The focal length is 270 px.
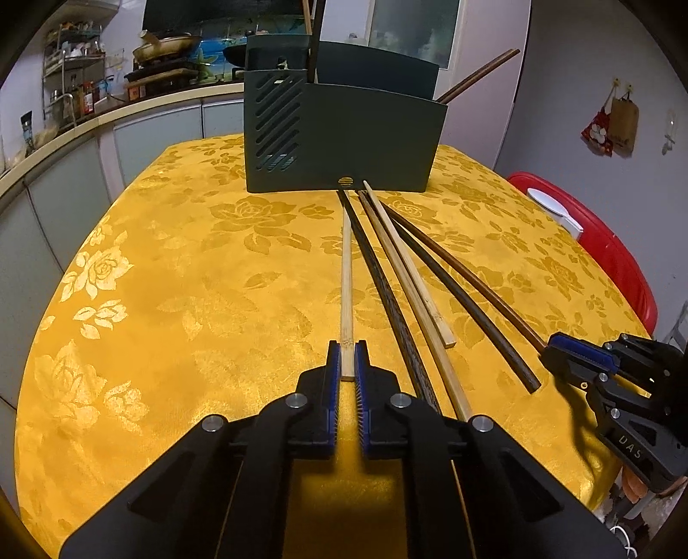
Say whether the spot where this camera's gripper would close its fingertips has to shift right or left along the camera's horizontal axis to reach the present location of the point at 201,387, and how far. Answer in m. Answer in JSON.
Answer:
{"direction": "left", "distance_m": 0.068}

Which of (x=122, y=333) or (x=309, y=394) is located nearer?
(x=309, y=394)

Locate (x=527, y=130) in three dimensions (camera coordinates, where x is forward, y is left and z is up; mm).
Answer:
(1458, -1469, 1233)

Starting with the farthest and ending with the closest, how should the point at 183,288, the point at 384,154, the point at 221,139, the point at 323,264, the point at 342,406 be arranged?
the point at 221,139 → the point at 384,154 → the point at 323,264 → the point at 183,288 → the point at 342,406

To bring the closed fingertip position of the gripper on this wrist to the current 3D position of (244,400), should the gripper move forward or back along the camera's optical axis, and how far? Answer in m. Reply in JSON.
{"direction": "back", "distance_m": 0.022}

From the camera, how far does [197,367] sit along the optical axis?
0.115m

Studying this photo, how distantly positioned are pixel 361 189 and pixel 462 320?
0.608 feet

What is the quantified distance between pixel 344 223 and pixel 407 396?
0.167 metres

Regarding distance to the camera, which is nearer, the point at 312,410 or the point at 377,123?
the point at 312,410

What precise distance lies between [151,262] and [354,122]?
8.57 inches

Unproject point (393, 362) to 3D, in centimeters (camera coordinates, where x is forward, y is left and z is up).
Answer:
(13.3, -2.6, -4.0)

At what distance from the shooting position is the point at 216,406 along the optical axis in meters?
0.103

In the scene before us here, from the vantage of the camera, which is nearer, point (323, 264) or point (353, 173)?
point (323, 264)

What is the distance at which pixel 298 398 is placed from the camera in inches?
3.11

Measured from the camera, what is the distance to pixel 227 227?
0.203 meters

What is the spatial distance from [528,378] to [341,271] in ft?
0.464

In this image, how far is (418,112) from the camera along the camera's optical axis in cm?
22.3

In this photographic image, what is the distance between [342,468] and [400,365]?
0.062 metres

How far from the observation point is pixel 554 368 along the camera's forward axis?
0.425ft

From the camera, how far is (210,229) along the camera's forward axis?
199 mm

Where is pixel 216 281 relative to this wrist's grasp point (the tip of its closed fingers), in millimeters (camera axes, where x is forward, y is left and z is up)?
(28, 82, 38)

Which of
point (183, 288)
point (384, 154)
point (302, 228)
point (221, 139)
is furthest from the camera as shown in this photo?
point (221, 139)

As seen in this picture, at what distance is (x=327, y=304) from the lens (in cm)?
15.6

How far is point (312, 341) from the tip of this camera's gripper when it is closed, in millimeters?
18

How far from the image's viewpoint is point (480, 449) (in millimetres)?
54

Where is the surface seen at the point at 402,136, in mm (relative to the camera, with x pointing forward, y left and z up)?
(241, -61, 156)

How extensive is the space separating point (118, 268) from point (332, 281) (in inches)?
6.76
